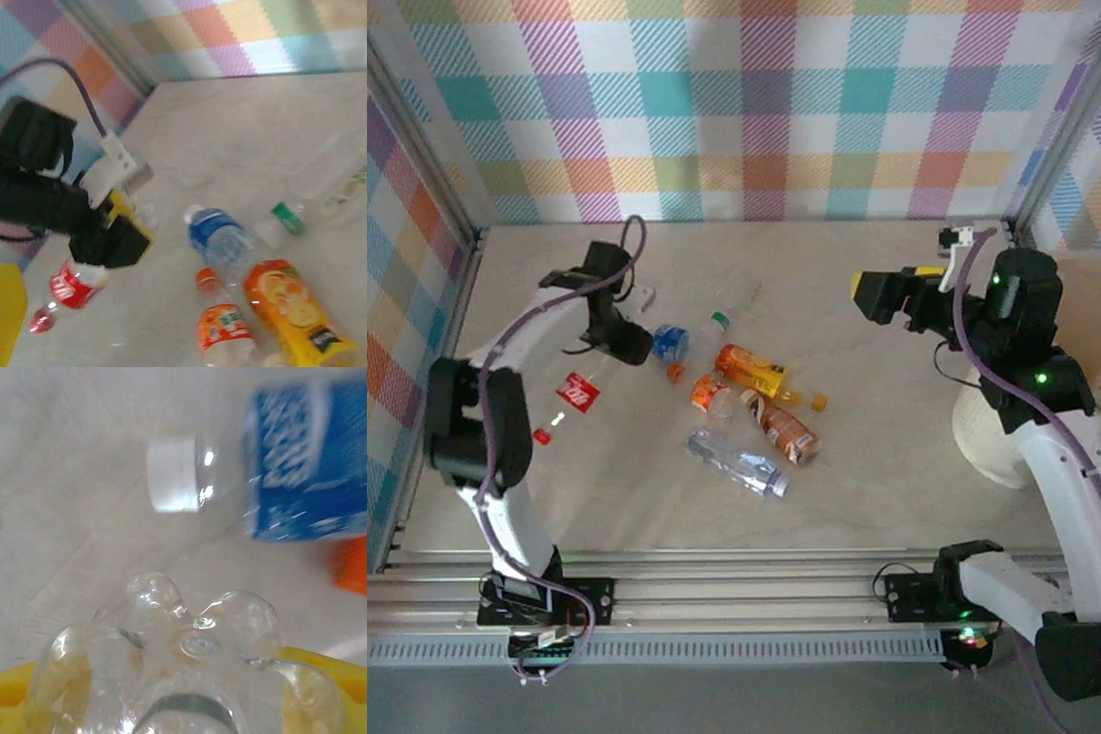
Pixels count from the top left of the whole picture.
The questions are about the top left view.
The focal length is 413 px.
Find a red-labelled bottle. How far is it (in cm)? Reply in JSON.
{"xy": [81, 283], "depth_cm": 51.8}
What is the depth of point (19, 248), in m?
0.823
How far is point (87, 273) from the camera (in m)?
0.514
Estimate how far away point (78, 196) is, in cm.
43.8
